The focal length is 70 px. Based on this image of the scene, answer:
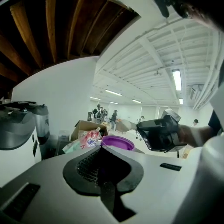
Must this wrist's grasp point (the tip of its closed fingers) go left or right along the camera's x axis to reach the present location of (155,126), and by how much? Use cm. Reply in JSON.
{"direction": "right", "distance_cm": 15.9}

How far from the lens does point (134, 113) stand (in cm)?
594.5

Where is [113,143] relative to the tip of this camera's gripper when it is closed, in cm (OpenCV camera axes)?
(2.5, 13.6, 27.9)

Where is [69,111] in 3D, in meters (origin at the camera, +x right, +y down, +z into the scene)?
(-0.865, -0.007, 1.178)

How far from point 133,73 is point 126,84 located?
754 mm

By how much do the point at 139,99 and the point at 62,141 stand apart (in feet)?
18.219

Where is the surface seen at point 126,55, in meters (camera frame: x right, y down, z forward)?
(0.412, -1.436, 1.398)

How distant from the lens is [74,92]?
1.210m

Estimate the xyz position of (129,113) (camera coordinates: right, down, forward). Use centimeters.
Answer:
(162.8, 13.8, 610.2)

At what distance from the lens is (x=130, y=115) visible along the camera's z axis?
603.6 cm

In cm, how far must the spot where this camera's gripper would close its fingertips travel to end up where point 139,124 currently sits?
16.6

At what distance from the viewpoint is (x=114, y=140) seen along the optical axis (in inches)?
15.49

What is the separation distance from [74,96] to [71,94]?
91 mm

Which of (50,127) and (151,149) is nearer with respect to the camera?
(151,149)

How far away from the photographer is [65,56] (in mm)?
859

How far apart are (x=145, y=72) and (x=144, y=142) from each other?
2648mm

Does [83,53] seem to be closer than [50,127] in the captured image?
No

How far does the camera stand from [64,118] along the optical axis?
112.0cm

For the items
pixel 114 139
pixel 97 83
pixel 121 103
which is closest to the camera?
pixel 114 139

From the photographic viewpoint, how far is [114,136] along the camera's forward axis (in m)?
0.398

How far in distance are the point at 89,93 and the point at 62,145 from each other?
4.174 ft

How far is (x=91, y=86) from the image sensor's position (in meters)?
1.461

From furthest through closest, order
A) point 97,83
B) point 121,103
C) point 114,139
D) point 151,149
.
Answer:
1. point 121,103
2. point 97,83
3. point 114,139
4. point 151,149

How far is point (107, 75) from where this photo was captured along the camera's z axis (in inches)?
90.89

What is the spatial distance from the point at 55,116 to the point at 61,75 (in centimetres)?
83.0

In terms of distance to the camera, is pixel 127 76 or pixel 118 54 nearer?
pixel 118 54

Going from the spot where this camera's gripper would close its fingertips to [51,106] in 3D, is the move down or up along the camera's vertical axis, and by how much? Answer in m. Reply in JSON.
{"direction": "up", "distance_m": 0.159}
